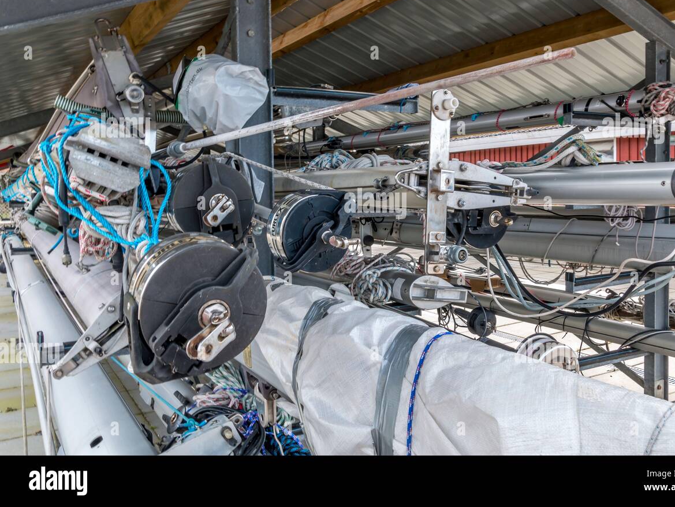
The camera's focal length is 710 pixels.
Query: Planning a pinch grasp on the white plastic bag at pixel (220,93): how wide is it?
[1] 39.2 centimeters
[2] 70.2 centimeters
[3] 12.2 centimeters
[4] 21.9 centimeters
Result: [4]
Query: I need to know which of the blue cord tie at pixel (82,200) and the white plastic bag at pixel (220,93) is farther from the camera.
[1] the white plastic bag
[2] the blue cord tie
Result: [1]
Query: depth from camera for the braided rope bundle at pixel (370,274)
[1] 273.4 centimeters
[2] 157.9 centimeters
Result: [2]
